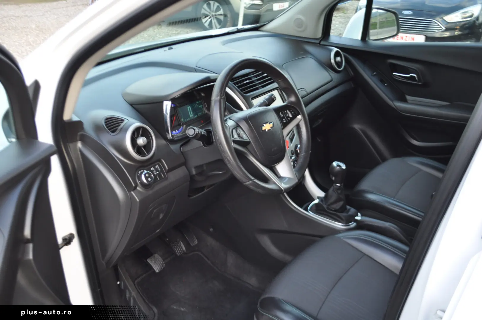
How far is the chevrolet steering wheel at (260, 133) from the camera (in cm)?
131.0
